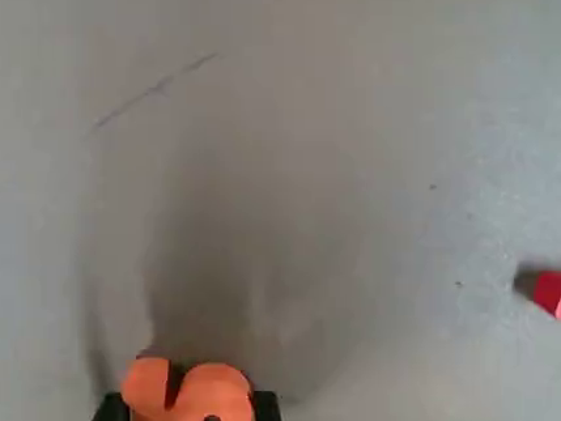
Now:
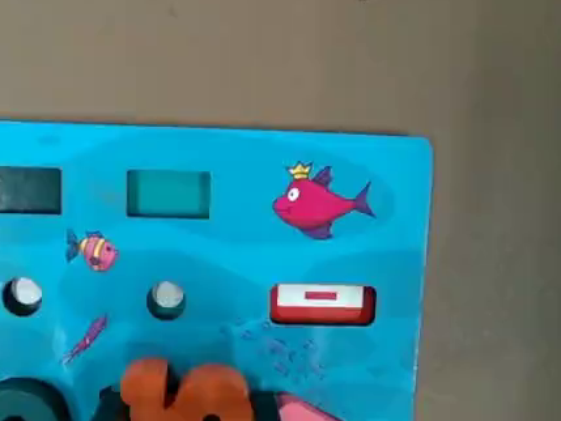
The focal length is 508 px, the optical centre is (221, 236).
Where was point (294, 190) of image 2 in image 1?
out of view
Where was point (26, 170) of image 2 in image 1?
out of view
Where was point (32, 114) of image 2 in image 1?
out of view
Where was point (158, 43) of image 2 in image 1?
out of view
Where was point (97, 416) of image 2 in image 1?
on the gripper
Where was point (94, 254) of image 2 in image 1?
out of view
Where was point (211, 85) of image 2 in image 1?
out of view
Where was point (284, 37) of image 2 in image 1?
out of view
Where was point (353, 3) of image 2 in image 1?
out of view
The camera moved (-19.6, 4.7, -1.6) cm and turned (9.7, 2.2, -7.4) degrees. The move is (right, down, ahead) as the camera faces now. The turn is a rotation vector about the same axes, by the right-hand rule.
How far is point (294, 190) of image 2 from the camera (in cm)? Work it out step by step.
Match in image 1: out of view, so can't triangulate
Estimated depth ≈ 15.7 cm
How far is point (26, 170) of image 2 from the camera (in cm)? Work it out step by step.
Match in image 1: out of view, so can't triangulate
Estimated depth ≈ 15.5 cm
